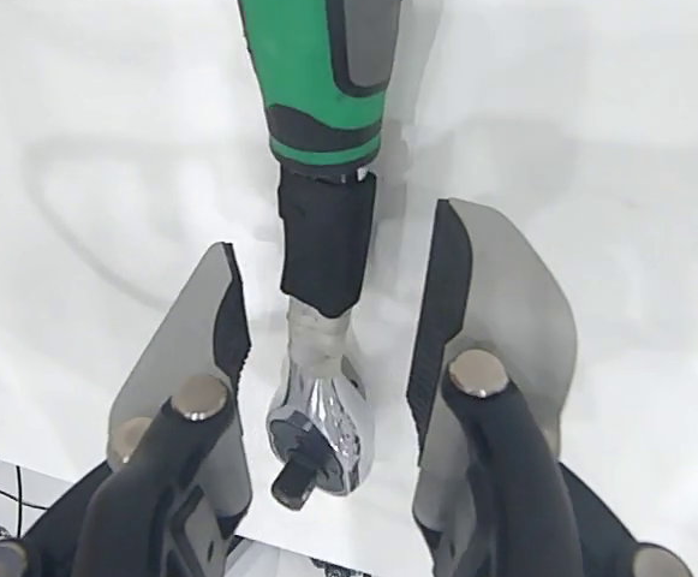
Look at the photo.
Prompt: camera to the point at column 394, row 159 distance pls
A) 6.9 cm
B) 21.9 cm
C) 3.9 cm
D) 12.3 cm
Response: D)

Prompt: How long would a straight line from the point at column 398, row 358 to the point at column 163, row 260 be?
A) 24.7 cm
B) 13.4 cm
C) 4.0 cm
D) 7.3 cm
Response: D)

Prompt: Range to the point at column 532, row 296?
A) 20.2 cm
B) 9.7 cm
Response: B)

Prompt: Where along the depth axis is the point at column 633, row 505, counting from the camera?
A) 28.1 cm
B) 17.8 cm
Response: B)

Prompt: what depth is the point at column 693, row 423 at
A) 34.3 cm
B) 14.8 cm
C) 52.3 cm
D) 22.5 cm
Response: B)

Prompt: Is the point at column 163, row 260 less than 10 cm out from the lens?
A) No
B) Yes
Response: A)

